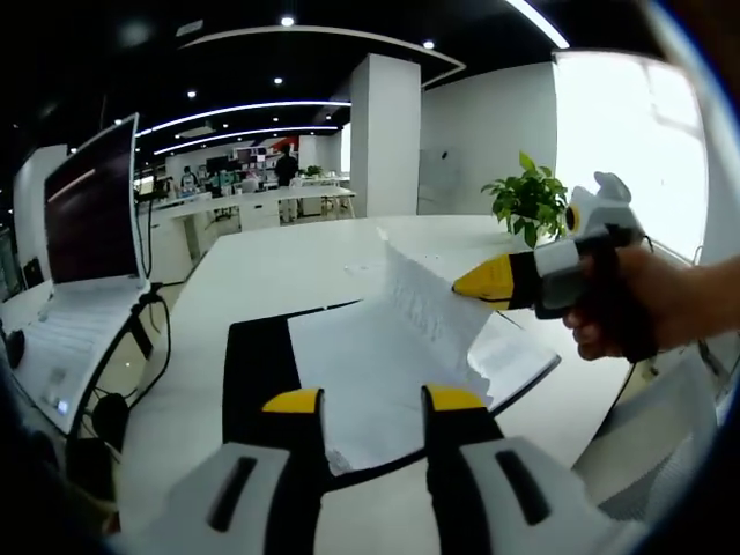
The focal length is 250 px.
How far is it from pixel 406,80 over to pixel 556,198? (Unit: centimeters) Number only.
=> 275.7
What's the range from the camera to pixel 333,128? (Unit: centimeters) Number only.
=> 603.0
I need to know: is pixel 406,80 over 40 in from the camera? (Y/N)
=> Y
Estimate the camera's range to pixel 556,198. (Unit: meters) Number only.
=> 0.719
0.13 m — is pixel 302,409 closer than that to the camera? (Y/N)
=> Y
